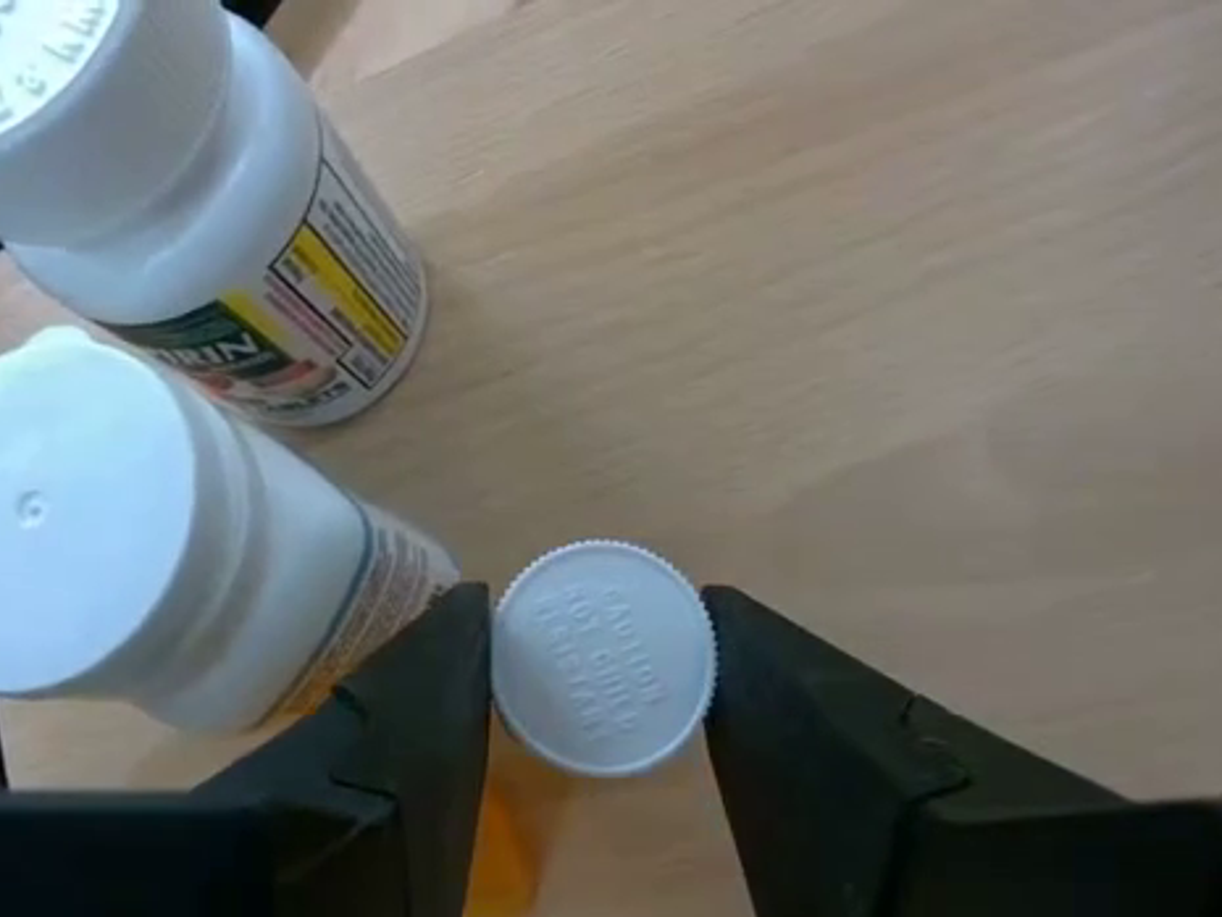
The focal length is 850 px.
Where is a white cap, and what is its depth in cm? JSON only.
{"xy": [605, 658], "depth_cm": 9.2}
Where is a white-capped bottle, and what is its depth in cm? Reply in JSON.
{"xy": [132, 560], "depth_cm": 8.2}
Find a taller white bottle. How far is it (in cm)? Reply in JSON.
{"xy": [109, 122], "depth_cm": 9.2}
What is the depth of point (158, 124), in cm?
9.7
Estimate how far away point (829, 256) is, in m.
0.16
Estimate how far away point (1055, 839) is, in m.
0.04
